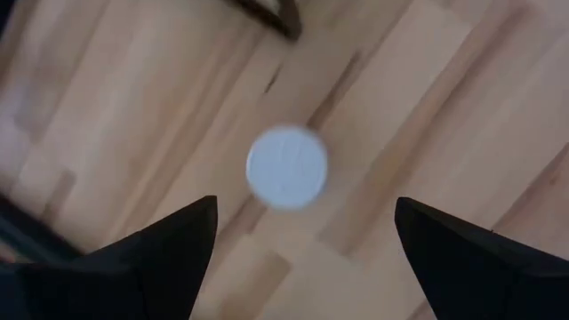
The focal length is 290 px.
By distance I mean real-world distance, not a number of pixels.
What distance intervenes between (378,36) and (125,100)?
0.191m

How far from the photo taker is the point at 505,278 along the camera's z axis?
6.2 cm

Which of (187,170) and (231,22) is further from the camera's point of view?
(187,170)

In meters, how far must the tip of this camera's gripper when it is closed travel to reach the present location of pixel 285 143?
0.036

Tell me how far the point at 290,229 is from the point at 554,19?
0.217 meters

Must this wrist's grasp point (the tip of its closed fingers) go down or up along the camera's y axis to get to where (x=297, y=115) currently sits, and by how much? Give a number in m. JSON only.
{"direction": "up", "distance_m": 0.053}

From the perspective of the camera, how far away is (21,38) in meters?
0.226

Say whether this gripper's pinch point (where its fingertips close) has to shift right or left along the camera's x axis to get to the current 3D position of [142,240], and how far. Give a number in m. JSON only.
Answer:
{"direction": "left", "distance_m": 0.045}

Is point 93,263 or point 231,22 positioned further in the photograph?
point 231,22

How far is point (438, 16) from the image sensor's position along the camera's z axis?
18.4 cm

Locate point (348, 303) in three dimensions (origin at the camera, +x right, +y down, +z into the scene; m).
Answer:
(0.048, 0.107, 0.219)

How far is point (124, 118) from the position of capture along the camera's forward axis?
0.734 ft

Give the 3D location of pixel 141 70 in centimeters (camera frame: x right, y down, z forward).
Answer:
(-10.9, -7.0, 21.6)

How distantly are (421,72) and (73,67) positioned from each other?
0.260 m

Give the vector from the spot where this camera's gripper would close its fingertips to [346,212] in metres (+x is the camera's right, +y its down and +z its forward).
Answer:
(0.033, 0.017, 0.100)

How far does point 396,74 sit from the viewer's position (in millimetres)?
192

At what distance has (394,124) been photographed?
0.197 metres

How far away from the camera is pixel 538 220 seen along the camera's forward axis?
7.57 inches

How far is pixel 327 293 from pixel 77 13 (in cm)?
28.7

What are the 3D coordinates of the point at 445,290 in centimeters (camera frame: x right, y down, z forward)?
(4.5, 3.6, 8.1)

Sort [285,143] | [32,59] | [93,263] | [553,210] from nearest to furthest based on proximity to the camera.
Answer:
[93,263] < [285,143] < [553,210] < [32,59]

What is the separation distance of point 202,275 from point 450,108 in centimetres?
18.3

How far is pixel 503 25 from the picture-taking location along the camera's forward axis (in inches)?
7.06

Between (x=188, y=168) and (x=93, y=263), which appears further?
(x=188, y=168)

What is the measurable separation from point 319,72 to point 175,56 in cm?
10.6

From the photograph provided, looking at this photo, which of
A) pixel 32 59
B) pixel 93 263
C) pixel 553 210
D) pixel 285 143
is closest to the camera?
pixel 93 263

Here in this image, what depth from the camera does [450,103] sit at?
0.190 m
